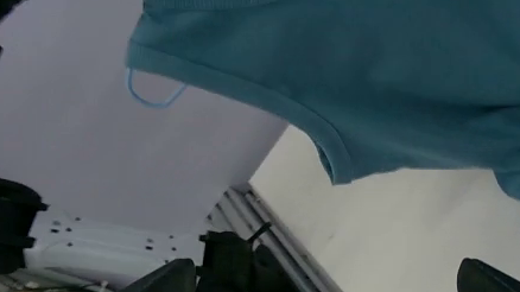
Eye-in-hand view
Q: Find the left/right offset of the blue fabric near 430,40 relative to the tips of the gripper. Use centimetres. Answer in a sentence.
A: Relative to the jaws, the side-to-side position of the blue fabric near 430,40 is 7.9 centimeters right.
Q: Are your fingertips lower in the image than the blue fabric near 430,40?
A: Yes.
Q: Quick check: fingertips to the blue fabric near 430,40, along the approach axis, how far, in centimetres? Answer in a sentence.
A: Measured along the approach axis, the fingertips are short of the blue fabric near 430,40 by 24.4 centimeters.
